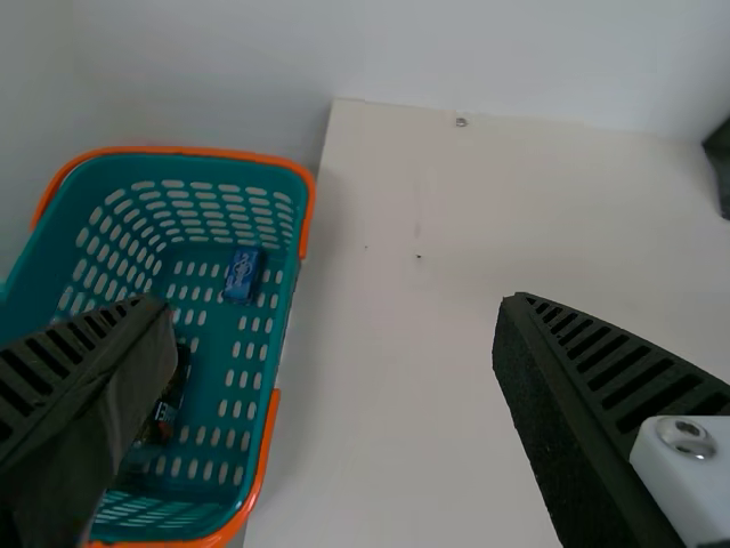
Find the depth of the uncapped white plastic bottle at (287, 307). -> I can't spot any uncapped white plastic bottle.
What's the z-distance of point (219, 51) from the camera? -> 54.2 cm.
Give the pixel coordinates of the basket. -> (286, 301)
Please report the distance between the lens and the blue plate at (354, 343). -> I can't spot any blue plate.
Let me know the depth of point (151, 212). -> 56.1 cm.
